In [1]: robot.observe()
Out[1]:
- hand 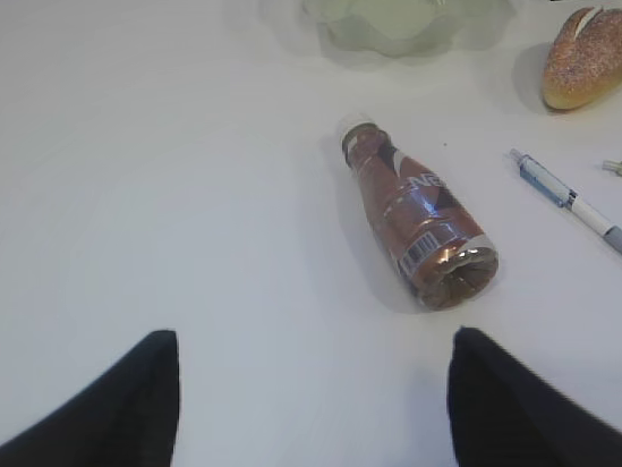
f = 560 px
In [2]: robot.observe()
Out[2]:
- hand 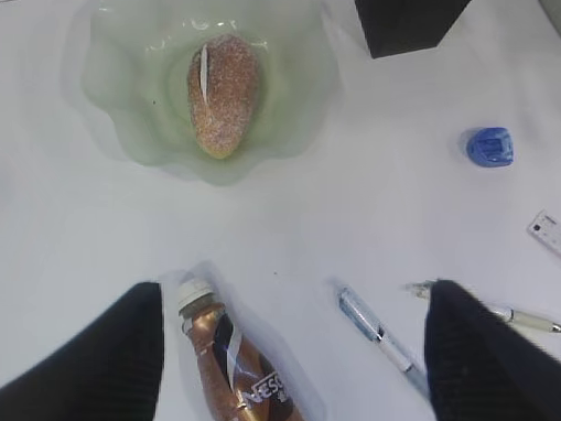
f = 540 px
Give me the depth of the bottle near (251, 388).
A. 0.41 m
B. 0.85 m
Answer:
A
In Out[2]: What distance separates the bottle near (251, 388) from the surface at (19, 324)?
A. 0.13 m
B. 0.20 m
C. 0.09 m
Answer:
B
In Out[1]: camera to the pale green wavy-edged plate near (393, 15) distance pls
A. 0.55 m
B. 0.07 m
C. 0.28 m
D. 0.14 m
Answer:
A
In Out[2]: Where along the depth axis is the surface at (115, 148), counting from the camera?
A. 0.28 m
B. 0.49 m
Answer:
B
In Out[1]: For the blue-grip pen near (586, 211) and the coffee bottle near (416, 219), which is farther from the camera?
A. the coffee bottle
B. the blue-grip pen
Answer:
B
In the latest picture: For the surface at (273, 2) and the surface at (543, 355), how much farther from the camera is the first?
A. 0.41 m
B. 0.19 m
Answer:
A
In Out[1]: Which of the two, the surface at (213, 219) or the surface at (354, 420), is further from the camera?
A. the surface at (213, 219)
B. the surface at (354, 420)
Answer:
A
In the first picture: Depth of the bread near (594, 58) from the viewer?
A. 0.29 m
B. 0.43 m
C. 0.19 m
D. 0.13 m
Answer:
B
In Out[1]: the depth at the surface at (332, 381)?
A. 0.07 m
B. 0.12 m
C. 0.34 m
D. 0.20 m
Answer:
C
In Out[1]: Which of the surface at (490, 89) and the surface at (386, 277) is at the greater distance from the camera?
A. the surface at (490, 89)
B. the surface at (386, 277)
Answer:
A
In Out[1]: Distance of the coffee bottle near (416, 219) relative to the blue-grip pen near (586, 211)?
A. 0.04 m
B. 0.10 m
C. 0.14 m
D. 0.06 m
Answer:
C
